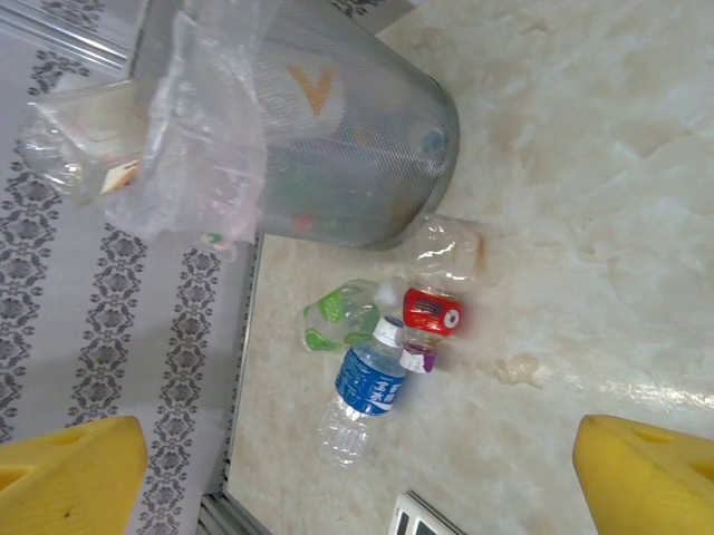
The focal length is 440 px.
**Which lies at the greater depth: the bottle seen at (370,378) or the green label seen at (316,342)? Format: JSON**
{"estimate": "green label"}

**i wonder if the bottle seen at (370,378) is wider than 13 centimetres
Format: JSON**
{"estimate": false}

